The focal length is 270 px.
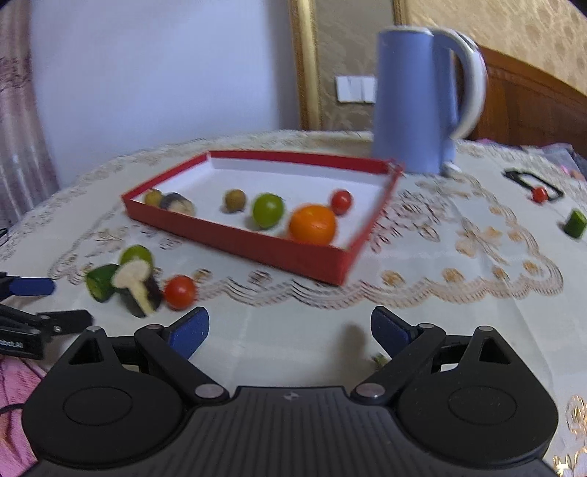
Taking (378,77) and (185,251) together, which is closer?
(185,251)

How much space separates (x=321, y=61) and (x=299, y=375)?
0.905 meters

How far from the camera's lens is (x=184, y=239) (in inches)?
10.89

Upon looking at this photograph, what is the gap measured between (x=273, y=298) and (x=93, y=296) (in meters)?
0.170

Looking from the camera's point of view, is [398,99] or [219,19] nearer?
[398,99]

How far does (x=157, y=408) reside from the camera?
4.7 centimetres

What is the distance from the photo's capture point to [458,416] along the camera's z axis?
4.1cm

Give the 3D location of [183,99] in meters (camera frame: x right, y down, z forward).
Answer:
(-0.401, -0.544, 0.874)

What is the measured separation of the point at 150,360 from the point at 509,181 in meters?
0.522

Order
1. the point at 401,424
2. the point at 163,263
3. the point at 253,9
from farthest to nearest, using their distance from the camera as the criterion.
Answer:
the point at 253,9
the point at 163,263
the point at 401,424

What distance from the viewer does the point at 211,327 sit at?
0.586ft

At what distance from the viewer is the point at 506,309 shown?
0.155 m

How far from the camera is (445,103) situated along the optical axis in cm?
31.1

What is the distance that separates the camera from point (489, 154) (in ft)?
1.539

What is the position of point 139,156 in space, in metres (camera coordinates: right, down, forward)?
(-0.417, -0.243, 0.654)

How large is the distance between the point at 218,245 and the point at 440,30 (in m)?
0.402

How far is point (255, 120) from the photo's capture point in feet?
3.070

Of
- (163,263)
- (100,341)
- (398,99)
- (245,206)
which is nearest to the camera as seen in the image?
(100,341)

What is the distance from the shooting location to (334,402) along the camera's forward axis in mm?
53

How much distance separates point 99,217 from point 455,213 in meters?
0.499

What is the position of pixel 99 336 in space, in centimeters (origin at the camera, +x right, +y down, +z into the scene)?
(-6.5, 3.1, 7.4)

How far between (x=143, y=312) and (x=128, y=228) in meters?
0.176
